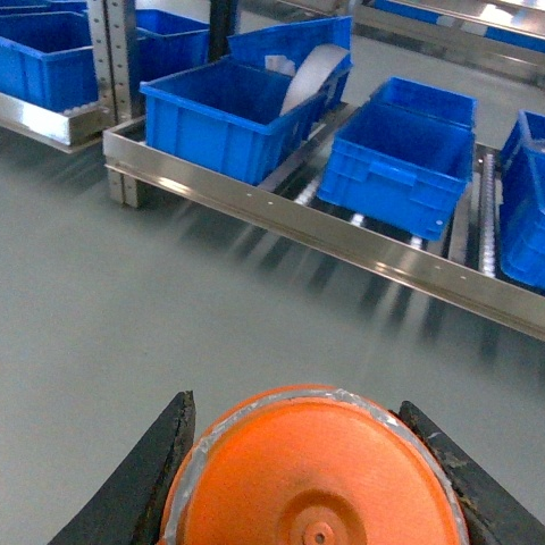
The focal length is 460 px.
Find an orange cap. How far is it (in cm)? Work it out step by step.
Pixel: (304, 464)
Edge pixels: (182, 465), (438, 465)
Apparent size = 438 - 182 = 256 px
Real size ≈ 4.0 cm
Depth = focal length * real size / apparent size = 460 * 4.0 / 256 = 7.2 cm
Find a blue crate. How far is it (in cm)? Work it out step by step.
Pixel: (401, 164)
Edge pixels: (335, 141), (463, 190)
Apparent size = sqrt((463 - 335)^2 + (190 - 141)^2) = 137 px
Real size ≈ 30.6 cm
Depth = focal length * real size / apparent size = 460 * 30.6 / 137 = 102.7 cm
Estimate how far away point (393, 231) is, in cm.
120.4
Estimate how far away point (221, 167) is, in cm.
114.1
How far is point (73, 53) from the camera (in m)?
1.29
